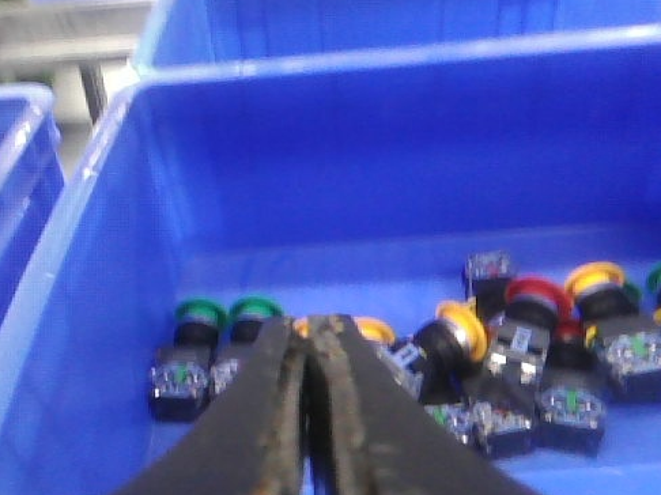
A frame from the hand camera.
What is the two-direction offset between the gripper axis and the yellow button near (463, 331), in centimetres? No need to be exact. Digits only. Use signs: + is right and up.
[9, -13]

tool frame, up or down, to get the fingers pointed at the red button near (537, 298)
down

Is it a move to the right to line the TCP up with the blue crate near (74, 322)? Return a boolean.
False

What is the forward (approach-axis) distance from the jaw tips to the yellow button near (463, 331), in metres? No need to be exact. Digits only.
0.24

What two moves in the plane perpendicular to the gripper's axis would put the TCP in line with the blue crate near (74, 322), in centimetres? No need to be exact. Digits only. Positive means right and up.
[-10, -8]

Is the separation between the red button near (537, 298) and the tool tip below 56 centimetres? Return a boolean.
True

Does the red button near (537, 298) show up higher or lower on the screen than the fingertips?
Higher

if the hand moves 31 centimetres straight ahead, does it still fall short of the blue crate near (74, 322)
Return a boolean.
False

